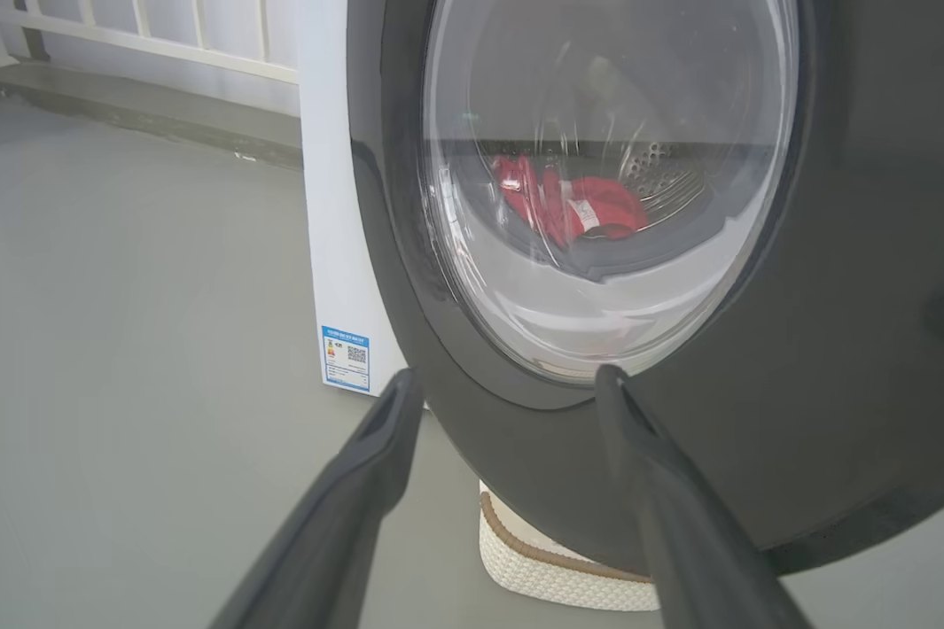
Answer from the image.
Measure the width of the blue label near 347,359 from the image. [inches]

Approx. 2.8 inches

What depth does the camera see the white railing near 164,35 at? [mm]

Approx. 1012 millimetres

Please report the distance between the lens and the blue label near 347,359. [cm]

Approx. 60.7 centimetres

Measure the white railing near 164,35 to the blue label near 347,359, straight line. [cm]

Approx. 107.4 centimetres

